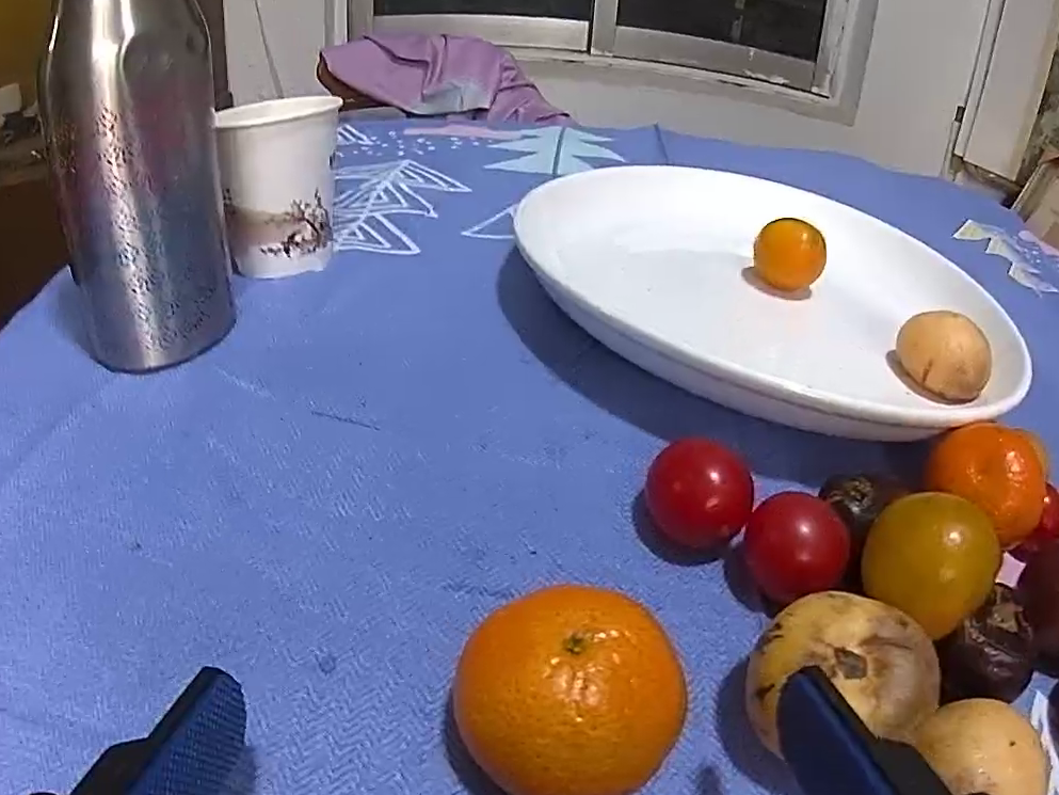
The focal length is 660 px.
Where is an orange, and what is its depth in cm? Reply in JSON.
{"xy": [570, 683], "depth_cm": 11.3}
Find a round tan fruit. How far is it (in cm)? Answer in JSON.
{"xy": [871, 649], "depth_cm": 12.2}
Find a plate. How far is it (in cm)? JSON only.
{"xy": [640, 254], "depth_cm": 31.6}
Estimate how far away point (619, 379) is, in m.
0.246
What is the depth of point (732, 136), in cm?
122.1
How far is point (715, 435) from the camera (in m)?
0.225
